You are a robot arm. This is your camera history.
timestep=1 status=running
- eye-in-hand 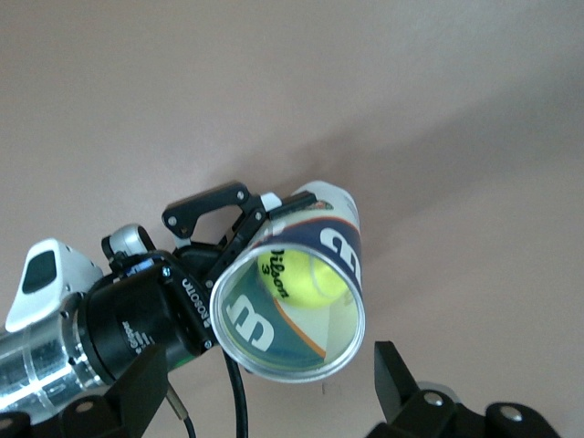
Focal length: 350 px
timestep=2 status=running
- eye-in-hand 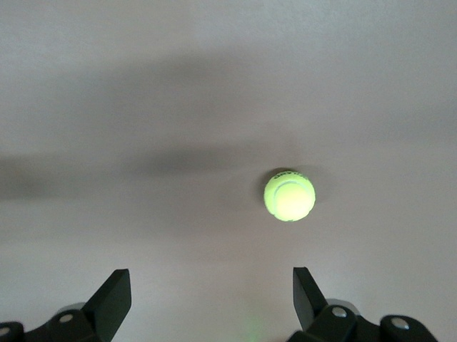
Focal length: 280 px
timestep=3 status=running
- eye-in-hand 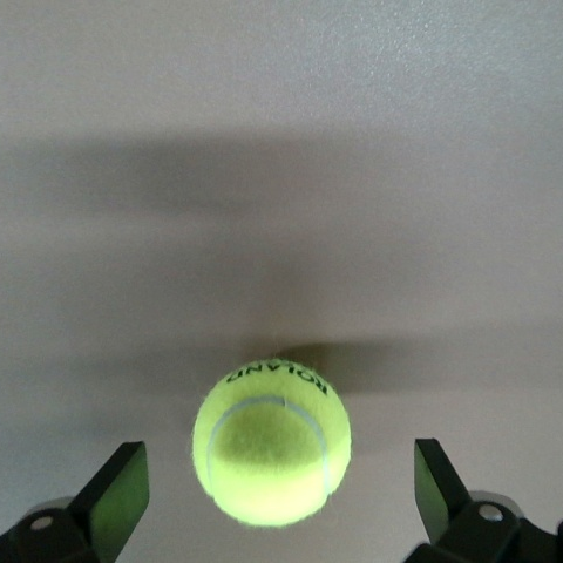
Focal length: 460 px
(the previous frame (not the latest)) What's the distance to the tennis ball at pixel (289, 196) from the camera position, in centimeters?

Approx. 34.8 centimeters.

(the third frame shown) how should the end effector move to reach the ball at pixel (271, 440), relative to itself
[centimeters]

Left: 0.4 centimeters / up: 0.1 centimeters / forward: 0.5 centimeters.

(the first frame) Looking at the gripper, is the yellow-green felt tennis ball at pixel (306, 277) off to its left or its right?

Right.

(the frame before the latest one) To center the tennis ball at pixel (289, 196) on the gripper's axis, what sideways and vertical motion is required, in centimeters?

Right: 8.7 centimeters / up: 0.8 centimeters.

